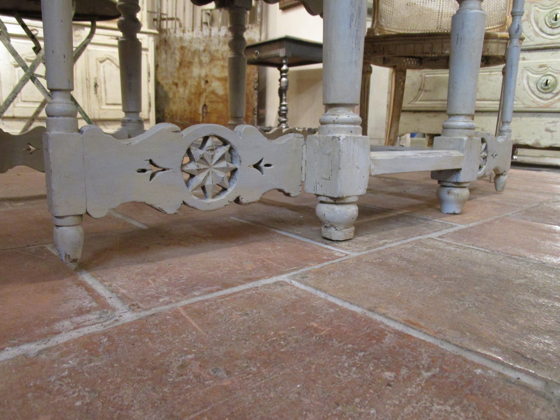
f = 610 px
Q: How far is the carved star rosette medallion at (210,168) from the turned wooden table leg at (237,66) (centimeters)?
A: 90.0 centimeters
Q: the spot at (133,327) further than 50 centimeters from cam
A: Yep
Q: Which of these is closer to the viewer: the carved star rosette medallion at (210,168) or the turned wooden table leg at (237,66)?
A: The carved star rosette medallion
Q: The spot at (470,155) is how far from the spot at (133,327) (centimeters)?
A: 81.9 centimeters
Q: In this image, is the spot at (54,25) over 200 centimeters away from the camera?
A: Nope
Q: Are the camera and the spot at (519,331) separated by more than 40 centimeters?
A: Yep
